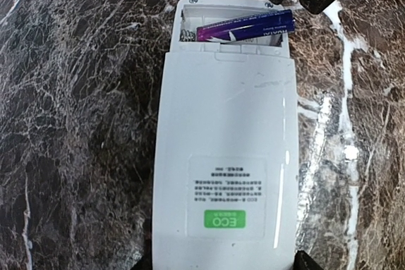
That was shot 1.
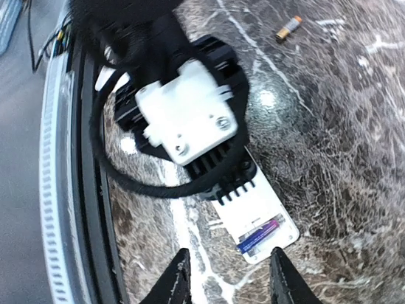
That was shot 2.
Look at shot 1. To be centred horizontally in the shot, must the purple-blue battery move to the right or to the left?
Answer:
left
